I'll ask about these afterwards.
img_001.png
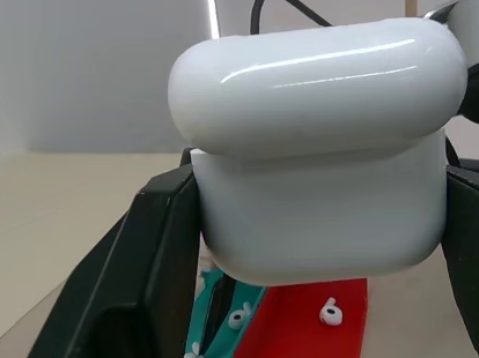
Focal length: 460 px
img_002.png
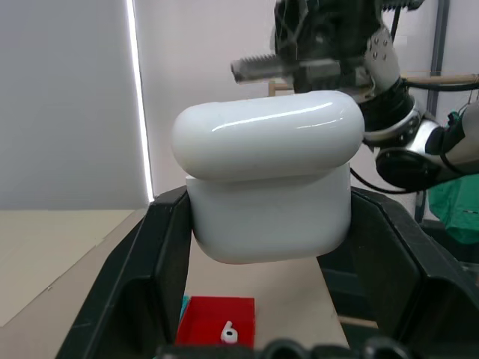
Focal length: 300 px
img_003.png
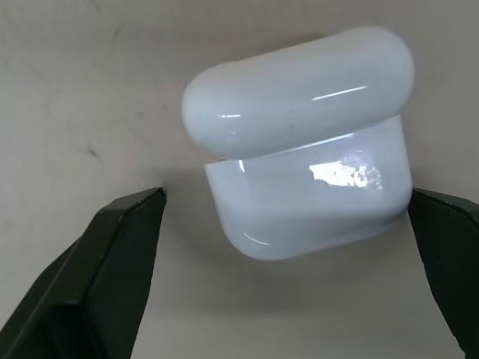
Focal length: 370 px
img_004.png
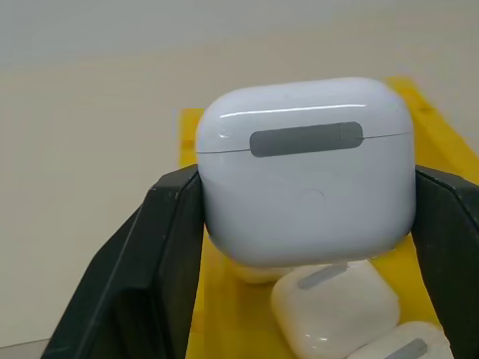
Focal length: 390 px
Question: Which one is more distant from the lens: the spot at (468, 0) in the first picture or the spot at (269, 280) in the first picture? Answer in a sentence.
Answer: The spot at (468, 0) in the first picture is further away.

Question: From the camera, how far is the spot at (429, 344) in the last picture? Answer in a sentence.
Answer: The depth is 13.9 cm.

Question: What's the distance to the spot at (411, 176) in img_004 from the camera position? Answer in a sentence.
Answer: The camera is 8.5 cm from the spot at (411, 176) in img_004.

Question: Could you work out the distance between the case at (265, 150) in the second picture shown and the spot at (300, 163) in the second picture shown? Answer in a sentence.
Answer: It's about 1.0 cm.

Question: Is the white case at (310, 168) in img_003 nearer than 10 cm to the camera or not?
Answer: yes

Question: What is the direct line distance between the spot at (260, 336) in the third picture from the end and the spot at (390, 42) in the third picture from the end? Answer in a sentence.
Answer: They're about 32.0 cm apart.

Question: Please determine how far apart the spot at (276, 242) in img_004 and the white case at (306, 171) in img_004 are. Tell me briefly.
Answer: About 1.8 cm apart.

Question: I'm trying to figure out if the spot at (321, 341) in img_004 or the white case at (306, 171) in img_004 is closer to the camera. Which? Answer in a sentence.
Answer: The white case at (306, 171) in img_004 is closest.

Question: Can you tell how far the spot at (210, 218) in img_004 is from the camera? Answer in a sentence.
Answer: I'd estimate 9.2 cm.

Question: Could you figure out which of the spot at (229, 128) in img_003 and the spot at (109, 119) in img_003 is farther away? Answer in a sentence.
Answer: I'd go with the spot at (109, 119) in img_003.

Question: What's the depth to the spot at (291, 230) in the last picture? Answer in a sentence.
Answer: I'd estimate 8.8 cm.

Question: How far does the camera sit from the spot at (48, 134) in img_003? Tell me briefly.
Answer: 10.6 cm, roughly.

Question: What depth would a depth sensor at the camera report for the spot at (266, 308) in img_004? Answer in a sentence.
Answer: It's roughly 17.9 cm from the lens.

